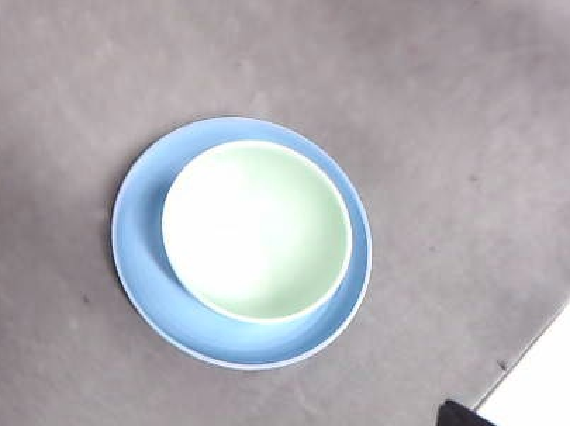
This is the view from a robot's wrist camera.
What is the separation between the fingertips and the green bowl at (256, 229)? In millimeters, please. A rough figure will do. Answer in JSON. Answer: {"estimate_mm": 389}
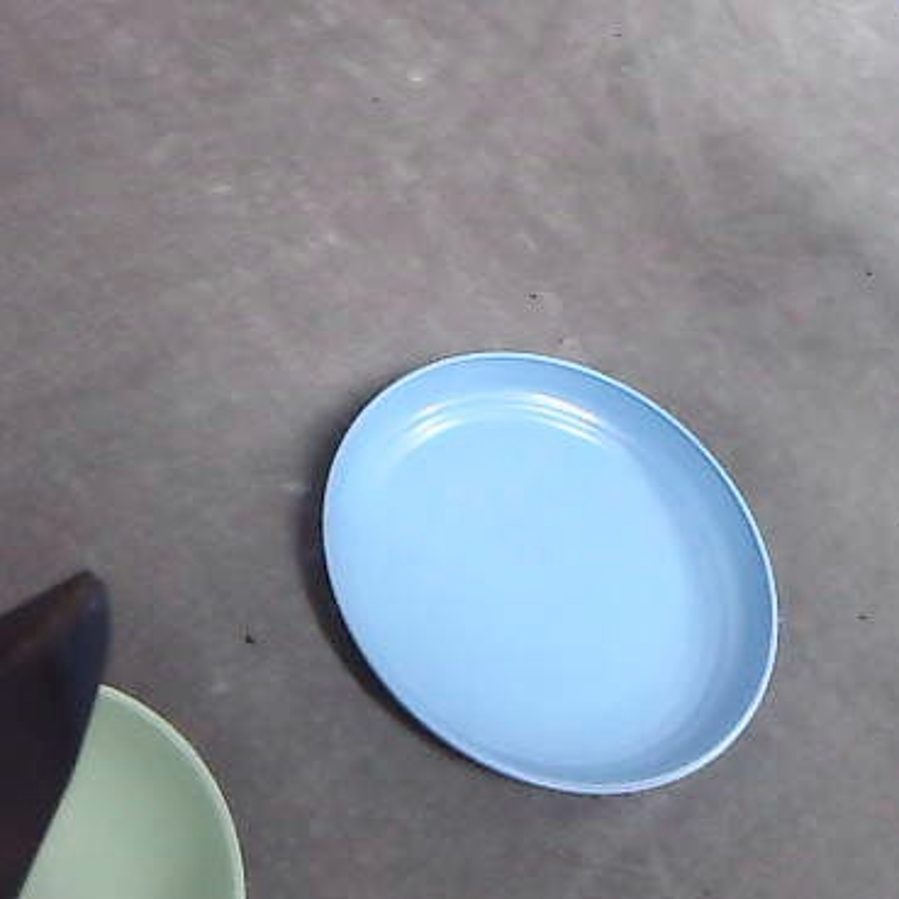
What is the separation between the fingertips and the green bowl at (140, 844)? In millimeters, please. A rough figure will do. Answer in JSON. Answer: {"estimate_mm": 284}
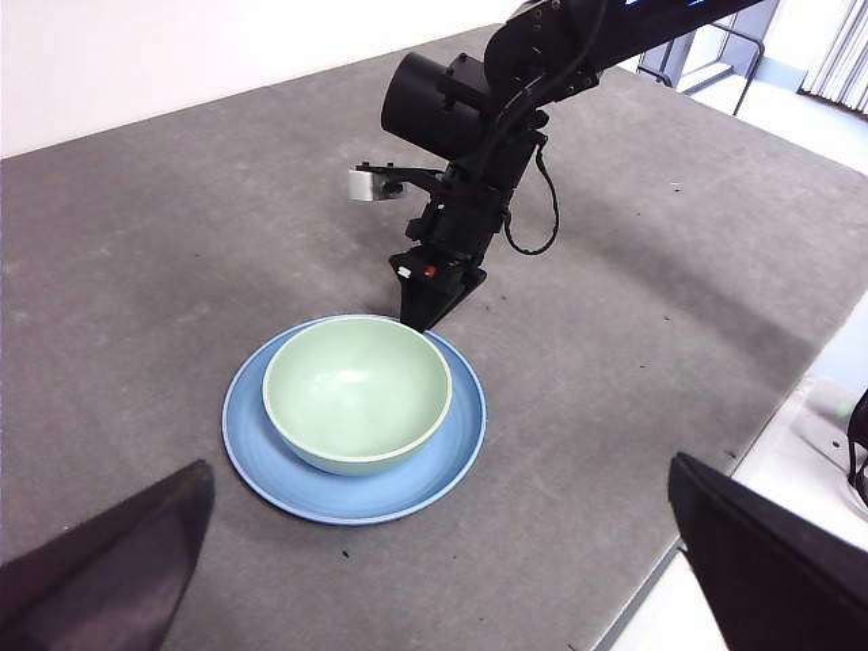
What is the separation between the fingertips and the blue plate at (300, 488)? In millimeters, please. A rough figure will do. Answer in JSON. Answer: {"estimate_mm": 352}
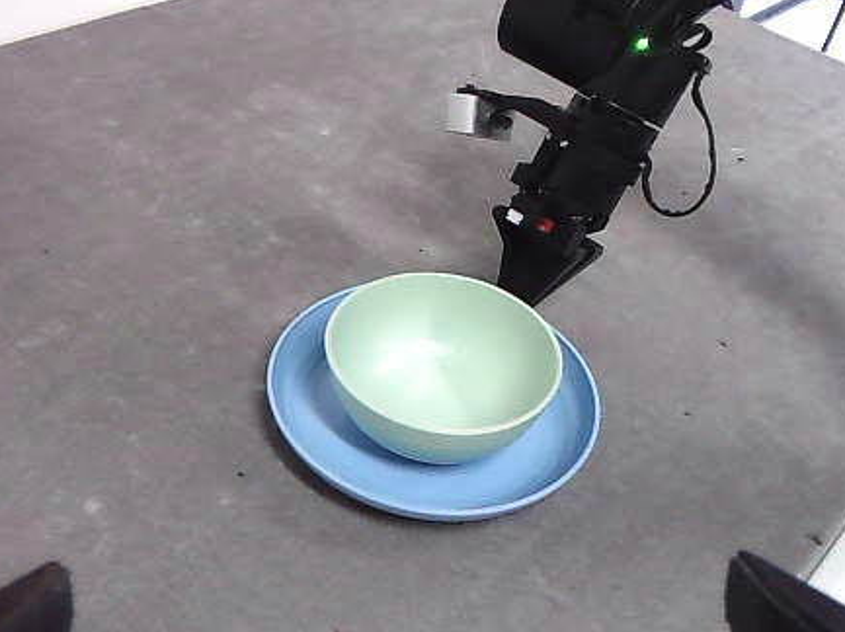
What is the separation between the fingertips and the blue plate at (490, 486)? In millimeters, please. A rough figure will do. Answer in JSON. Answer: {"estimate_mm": 386}
